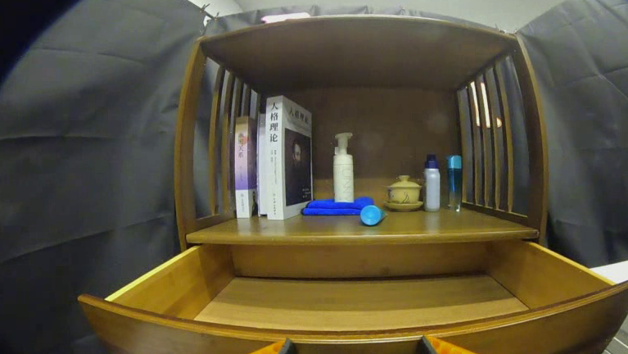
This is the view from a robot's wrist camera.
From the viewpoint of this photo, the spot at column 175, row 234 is 924 millimetres away.
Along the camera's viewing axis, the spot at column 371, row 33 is 390 millimetres out.
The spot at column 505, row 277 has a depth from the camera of 321 millimetres.
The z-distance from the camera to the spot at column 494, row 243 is 373 millimetres.
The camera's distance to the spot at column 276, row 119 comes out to 500 millimetres.
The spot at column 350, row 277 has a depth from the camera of 414 millimetres.
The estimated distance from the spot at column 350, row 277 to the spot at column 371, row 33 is 481 millimetres.
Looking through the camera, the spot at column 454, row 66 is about 479 millimetres away.
